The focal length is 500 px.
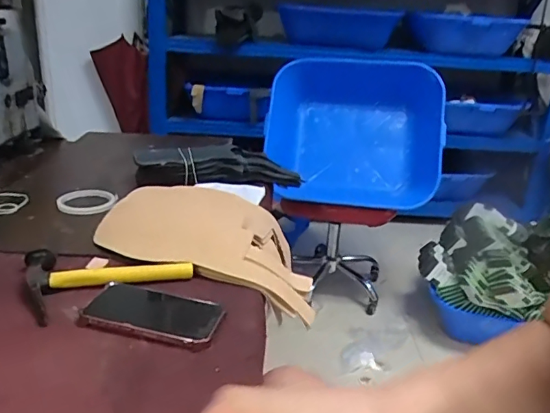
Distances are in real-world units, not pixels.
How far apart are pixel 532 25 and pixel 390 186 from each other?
1.140m

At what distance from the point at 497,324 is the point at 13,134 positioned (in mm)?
1560

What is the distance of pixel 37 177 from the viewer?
3.046ft

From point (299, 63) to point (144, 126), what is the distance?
135.1cm

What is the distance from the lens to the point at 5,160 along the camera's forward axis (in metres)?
0.947

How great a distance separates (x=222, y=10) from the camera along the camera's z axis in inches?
84.46

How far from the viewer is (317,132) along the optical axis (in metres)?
1.851

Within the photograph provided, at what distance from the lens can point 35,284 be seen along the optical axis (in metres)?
0.575

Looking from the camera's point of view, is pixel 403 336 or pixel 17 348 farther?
pixel 403 336

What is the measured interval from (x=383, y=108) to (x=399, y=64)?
18.4 centimetres

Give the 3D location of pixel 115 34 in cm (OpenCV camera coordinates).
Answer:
(-76.2, -82.1, 238.9)

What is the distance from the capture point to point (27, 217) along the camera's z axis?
0.770 m

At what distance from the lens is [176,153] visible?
969 mm

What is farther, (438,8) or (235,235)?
(438,8)

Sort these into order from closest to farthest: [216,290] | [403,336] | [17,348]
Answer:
[17,348] < [216,290] < [403,336]

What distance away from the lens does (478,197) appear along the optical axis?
2.520 m

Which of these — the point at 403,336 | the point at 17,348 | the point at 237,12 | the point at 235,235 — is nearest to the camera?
the point at 17,348

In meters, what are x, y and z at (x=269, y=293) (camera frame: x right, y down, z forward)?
(-0.007, 0.110, 0.635)

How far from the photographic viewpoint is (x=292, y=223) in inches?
87.03

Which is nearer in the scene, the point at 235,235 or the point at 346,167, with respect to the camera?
the point at 235,235

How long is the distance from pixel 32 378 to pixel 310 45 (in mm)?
1775

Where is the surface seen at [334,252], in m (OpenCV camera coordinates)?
(0.224, 0.173, 1.887)

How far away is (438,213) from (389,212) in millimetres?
943
